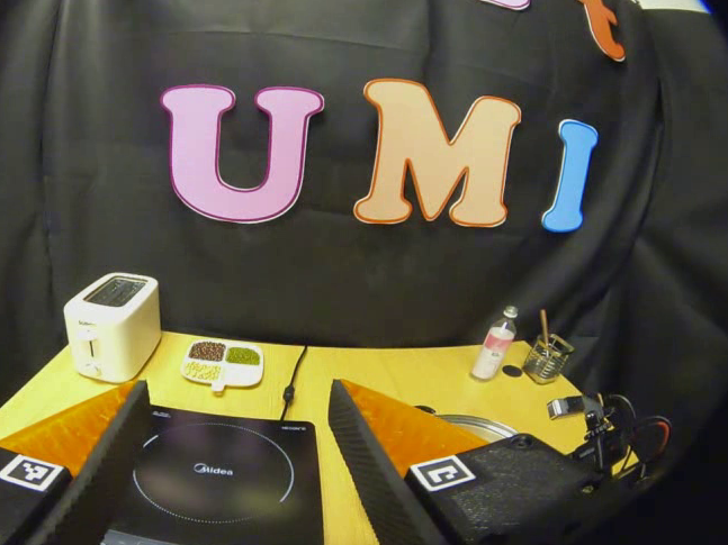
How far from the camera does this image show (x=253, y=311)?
70.4 cm

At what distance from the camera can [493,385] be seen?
28.03 inches

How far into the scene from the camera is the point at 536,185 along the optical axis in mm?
712

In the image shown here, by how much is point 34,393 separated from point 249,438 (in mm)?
356

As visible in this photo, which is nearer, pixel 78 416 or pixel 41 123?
pixel 78 416

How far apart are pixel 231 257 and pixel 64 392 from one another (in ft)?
1.368

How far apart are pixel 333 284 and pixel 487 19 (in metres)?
0.705

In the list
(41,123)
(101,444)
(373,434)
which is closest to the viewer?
(101,444)

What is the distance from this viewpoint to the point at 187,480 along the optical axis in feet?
1.012

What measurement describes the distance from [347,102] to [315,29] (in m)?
0.166

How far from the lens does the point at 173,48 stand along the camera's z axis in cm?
44.9

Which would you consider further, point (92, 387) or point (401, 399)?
point (401, 399)

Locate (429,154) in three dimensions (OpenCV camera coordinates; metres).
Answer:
(0.132, -0.236, 0.628)

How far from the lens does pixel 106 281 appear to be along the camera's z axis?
0.536m

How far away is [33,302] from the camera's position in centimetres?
53.1

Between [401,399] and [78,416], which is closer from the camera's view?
[78,416]

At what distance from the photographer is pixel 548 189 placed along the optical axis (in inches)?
28.50

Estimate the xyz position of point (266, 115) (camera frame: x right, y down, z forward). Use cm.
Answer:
(-15.4, -30.5, 54.2)

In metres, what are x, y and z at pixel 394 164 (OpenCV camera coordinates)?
(0.063, -0.215, 0.624)

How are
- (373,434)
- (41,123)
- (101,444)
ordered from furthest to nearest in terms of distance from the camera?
1. (41,123)
2. (373,434)
3. (101,444)

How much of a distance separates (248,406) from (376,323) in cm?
34.3

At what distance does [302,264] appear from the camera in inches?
26.63

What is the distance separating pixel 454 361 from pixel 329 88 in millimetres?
685
